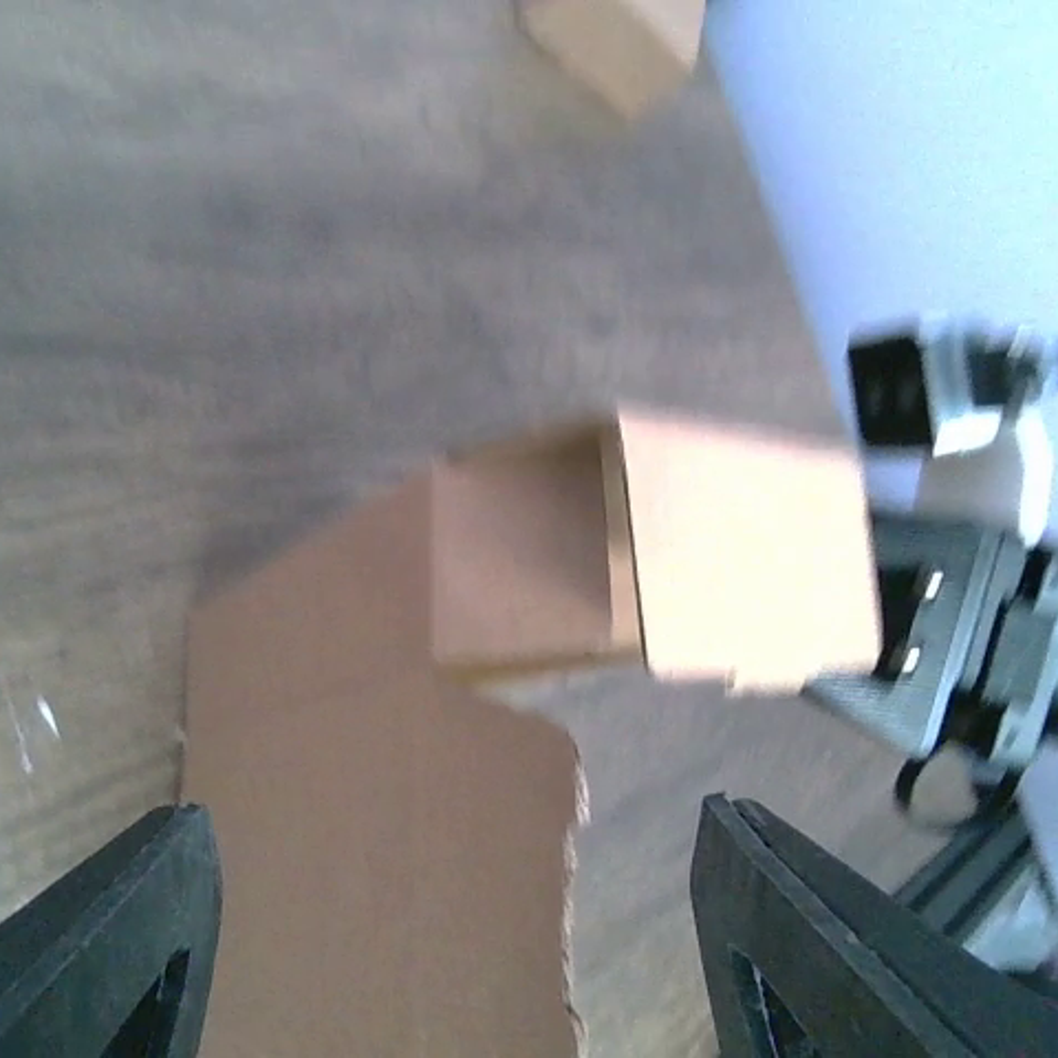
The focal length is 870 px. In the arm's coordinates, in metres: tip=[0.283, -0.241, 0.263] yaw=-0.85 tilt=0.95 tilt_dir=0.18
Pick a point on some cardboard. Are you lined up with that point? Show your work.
Cardboard: pixel (395, 814)
Where the gripper would land if it went straight down: (26, 847)
Gap right in the picture ≈ 0.045 m
Gap up in the picture ≈ 0.007 m
Picture right, in the arm's axes = (cos(yaw), sin(yaw)) = (cos(-0.85), sin(-0.85)) = (0.660, -0.751)
Picture up, in the arm's axes = (-sin(yaw), cos(yaw)) = (0.751, 0.660)
Move = gap right · picture right + gap up · picture up = 0.045 · (0.660, -0.751) + 0.007 · (0.751, 0.660) = (0.035, -0.029) m
Target = tip + move = (0.283, -0.241) + (0.035, -0.029) = (0.318, -0.270) m
Length of the move = √(0.035² + (-0.029)²) = 0.045 m
Lined up (within 0.02 m)? 0.045 ≥ 0.02, so no
